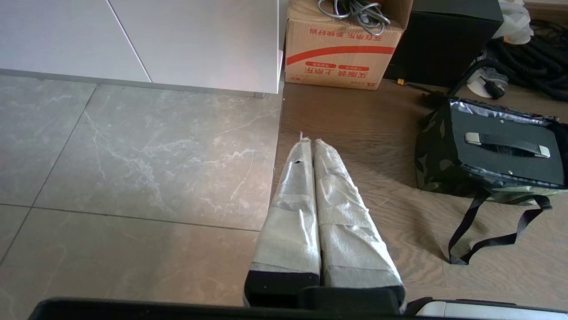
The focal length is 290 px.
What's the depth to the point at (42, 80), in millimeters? 955
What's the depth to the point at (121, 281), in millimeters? 666
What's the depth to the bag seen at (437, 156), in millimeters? 736
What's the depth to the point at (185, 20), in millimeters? 617
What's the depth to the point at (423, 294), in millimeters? 682
